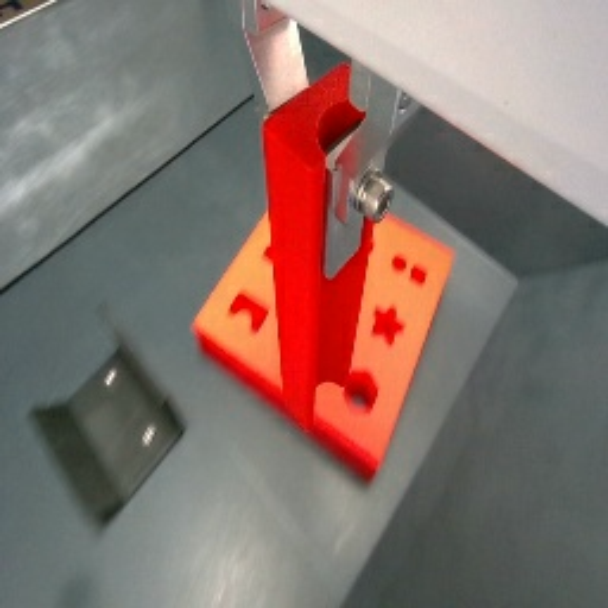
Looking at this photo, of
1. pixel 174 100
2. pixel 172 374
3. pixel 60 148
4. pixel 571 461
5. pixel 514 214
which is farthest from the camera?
pixel 174 100

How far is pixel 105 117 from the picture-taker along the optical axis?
544mm

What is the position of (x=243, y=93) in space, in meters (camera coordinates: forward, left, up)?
(0.657, 0.095, 0.281)

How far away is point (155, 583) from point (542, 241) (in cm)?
53.2

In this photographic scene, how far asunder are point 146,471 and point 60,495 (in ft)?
0.295

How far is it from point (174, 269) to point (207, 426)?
17.9 cm

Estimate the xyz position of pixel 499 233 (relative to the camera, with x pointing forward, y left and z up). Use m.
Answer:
(0.502, -0.277, 0.072)

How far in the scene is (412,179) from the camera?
0.559m

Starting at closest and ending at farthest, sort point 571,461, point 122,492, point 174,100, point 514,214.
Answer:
point 571,461 < point 122,492 < point 514,214 < point 174,100

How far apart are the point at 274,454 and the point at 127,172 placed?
1.280 ft

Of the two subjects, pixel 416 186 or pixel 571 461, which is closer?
pixel 571 461

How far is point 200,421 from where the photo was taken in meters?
0.419

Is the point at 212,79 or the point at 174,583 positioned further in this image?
the point at 212,79

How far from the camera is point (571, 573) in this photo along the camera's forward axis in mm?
253

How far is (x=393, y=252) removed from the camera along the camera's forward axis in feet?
1.514

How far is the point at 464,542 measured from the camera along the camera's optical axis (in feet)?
1.021

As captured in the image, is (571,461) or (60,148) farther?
(60,148)

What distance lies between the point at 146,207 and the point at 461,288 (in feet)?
1.518

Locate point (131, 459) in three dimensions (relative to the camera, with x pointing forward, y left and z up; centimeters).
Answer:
(39.5, 17.7, -12.5)

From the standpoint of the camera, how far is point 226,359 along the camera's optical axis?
42.3cm

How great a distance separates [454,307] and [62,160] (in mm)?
560

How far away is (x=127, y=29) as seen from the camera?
0.558 metres

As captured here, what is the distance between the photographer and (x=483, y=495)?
33.0 centimetres
